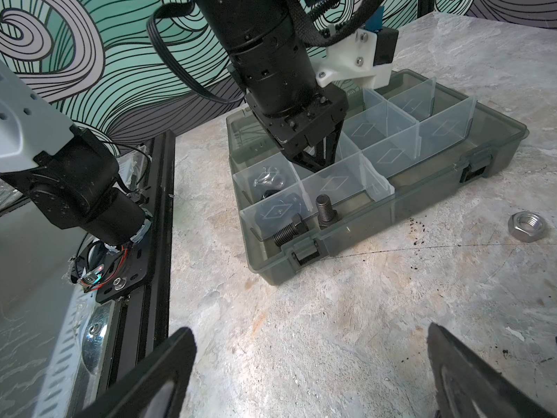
Prompt: Estimate the real-world distance between pixel (111, 114) and pixel (471, 69). Report lengths in centimeters.
Response: 72.1

Prompt: Is pixel (401, 297) nearer to the point the photo was taken from than pixel (112, 278)?
Response: yep

Prompt: Is the camera more than 80 cm away from pixel (471, 69)?
Response: nope

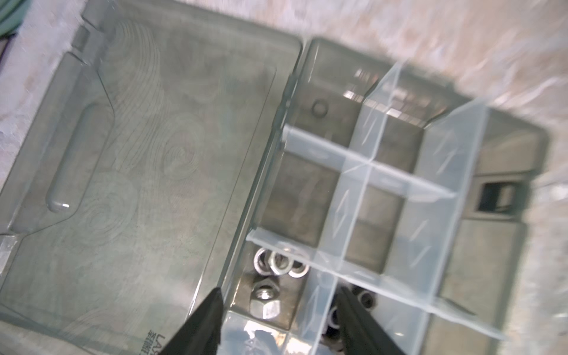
Prompt: Estimate the real-world distance between pixel (327, 108) and pixel (403, 297). Report lengths in centimeters.
Response: 15.7

Prompt: Is pixel (354, 38) nearer to the point the photo was taken from than pixel (140, 323)?
Response: nope

Prompt: Is the camera more than 40 cm away from pixel (237, 319)?
Response: nope

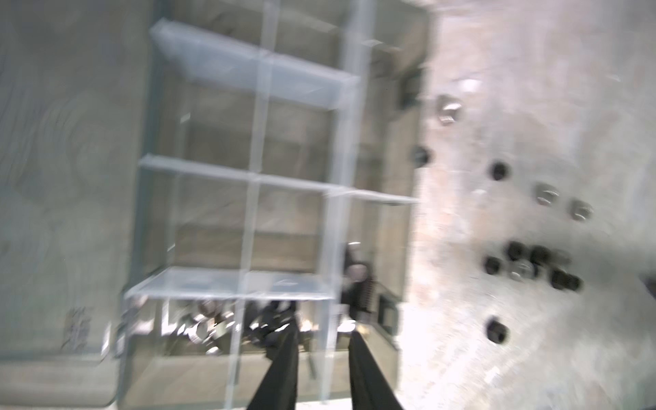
Prompt: Estimate the real-world distance between pixel (573, 222) and pixel (425, 391). Report lengths in centimeters.
Response: 28.0

Prompt: Is pixel (332, 128) nearer to the point the photo was taken from than pixel (573, 222)?
Response: yep

Prompt: Is the camera more than 30 cm away from pixel (241, 135)?
Response: nope

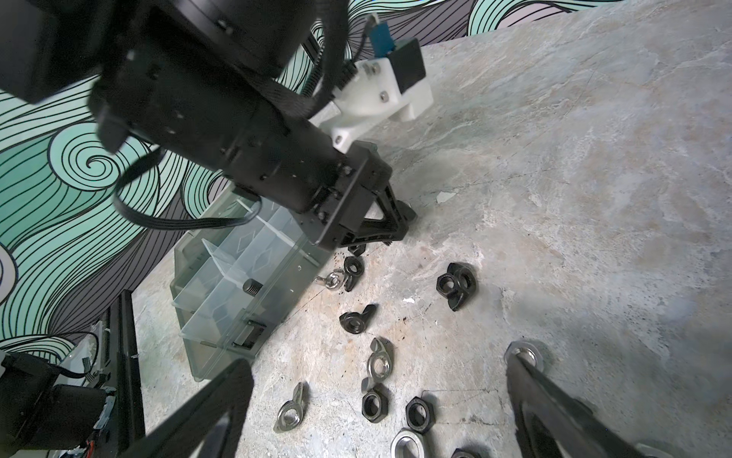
Prompt: Estimate the real-world distance between pixel (597, 168) and pixel (255, 42). Report lengths in centimeters.
Response: 26.3

Prompt: Is pixel (398, 410) nearer to the point the photo was taken from than pixel (664, 419)?
Response: nope

Prompt: Is the camera more than 6.4 cm away from pixel (255, 42)?
Response: yep

